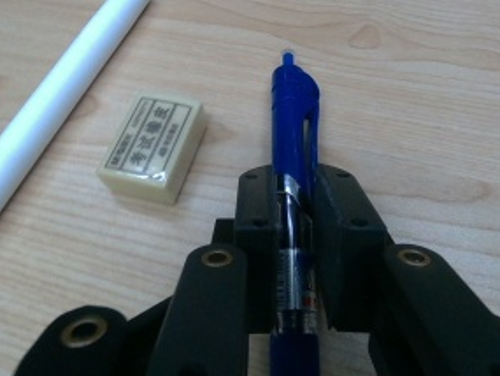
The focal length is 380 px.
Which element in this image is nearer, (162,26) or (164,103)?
(164,103)

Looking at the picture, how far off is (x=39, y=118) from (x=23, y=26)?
0.211 ft

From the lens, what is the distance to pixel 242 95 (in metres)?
0.137

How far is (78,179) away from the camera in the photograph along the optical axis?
12.3 centimetres

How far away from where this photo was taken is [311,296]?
3.27 inches

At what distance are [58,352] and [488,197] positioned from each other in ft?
0.388

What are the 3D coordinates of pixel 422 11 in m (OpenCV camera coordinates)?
(0.071, -0.073, 0.155)

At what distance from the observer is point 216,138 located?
0.129m

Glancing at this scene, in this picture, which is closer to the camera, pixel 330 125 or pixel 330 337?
pixel 330 337

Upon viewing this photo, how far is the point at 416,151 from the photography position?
0.404ft

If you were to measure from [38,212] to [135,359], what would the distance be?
0.251 feet

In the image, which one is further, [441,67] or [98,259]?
[441,67]

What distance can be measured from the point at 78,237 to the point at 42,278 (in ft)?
0.046

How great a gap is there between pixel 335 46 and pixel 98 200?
10.4 cm

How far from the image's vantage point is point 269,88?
138 mm

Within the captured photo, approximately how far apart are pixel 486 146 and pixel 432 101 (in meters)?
0.024

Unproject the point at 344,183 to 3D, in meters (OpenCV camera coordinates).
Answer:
(0.022, -0.001, 0.088)

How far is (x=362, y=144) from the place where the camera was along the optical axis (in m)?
0.125

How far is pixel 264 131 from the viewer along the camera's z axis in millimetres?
127

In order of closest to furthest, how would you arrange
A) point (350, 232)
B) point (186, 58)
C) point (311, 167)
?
point (350, 232) < point (311, 167) < point (186, 58)

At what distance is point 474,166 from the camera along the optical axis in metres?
0.120

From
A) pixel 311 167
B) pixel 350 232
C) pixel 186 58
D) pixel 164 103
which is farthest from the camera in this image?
pixel 186 58

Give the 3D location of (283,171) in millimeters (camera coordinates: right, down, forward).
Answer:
(8, -4, 96)
